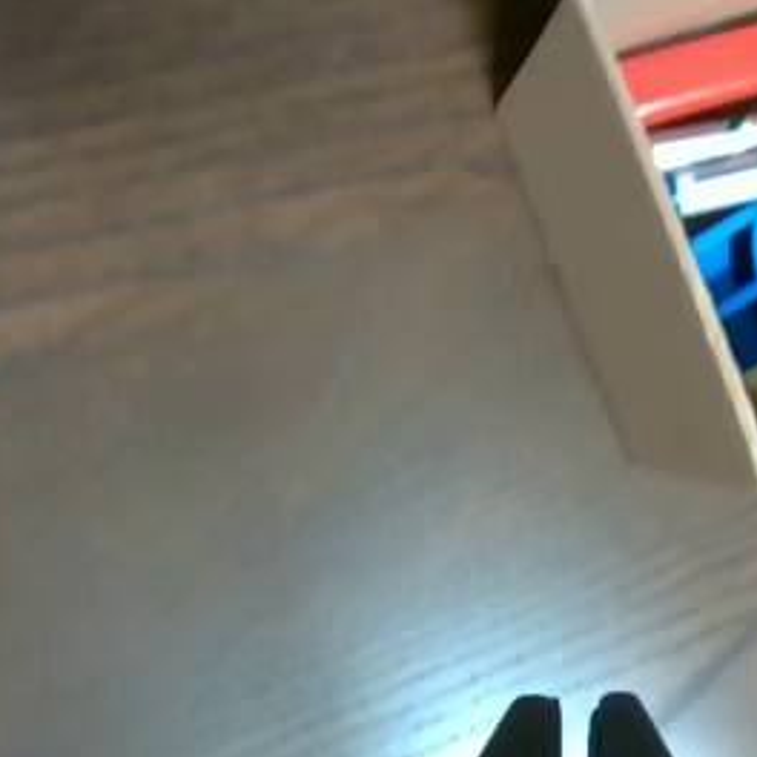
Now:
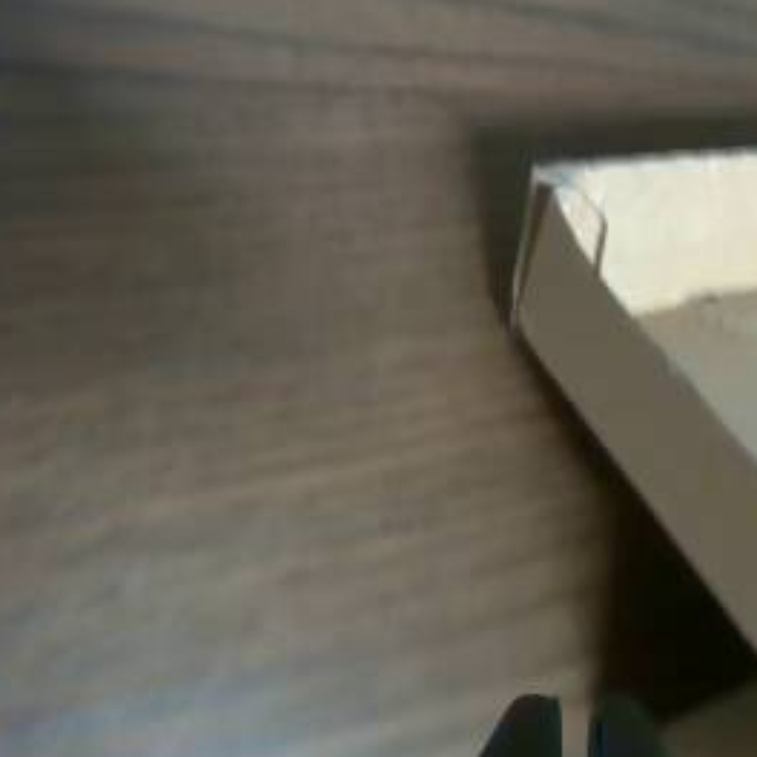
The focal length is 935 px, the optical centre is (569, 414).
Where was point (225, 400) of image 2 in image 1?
out of view
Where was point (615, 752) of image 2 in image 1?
on the gripper
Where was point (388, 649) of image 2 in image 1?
[318, 33]
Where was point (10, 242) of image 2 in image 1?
out of view
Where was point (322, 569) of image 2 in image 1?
out of view
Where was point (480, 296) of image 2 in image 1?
out of view
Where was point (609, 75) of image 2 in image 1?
out of view
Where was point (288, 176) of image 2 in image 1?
out of view
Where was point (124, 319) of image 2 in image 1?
out of view
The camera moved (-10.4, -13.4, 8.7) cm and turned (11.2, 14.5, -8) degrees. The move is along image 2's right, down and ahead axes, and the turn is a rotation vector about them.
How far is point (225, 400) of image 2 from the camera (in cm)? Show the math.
In image 1: out of view, so can't triangulate
Estimated depth ≈ 19.5 cm
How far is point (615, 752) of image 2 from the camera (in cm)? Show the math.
In image 1: it moves with the camera, so can't triangulate
Estimated depth ≈ 7.8 cm
